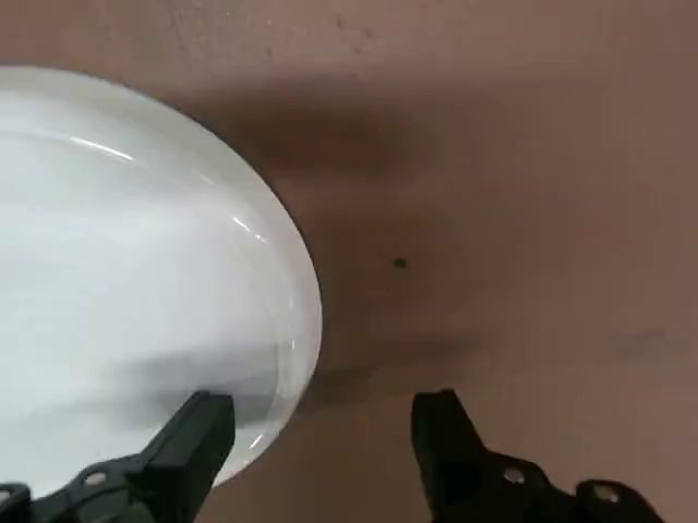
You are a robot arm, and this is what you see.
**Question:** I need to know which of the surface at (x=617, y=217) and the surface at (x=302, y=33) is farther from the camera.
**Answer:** surface at (x=617, y=217)

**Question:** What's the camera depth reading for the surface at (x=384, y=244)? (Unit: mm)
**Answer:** 166

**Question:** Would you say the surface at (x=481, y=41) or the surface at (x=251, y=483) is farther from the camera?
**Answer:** surface at (x=251, y=483)

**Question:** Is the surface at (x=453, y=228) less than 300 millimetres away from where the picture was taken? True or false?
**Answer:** True.

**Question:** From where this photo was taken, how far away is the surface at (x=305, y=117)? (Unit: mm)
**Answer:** 145

